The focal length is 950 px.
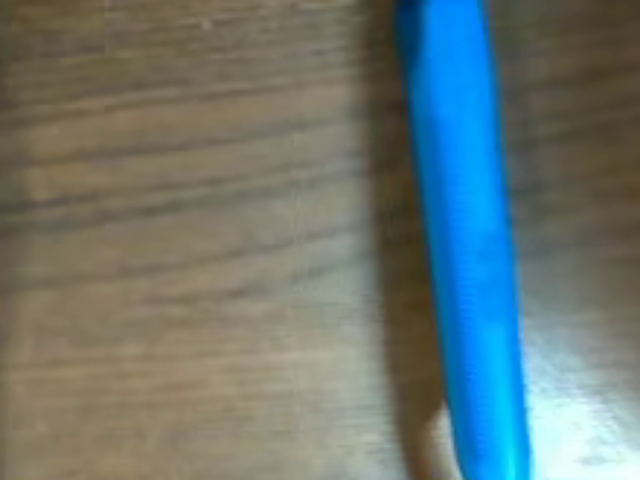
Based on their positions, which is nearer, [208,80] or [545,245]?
[208,80]

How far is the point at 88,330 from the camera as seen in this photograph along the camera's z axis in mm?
151

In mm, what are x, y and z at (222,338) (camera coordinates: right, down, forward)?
(-17, 17, 159)

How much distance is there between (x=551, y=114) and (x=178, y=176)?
61 mm

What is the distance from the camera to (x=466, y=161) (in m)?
0.148

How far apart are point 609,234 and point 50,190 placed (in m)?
0.095

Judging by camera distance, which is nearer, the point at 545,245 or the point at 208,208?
the point at 208,208

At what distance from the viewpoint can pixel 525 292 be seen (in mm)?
174

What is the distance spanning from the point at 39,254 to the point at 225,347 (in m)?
0.036

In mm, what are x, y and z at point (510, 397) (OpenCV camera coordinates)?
(29, 25, 161)

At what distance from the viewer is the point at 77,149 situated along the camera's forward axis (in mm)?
140

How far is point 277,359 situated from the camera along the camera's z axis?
16.4 cm

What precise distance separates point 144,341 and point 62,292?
1.6 cm

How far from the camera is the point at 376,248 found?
162 mm

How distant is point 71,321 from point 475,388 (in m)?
0.065

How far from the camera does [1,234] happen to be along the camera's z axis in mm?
141

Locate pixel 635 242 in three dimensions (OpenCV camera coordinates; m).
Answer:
(0.052, 0.000, 0.177)

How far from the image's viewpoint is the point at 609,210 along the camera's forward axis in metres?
0.173

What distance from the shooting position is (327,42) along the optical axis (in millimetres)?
147
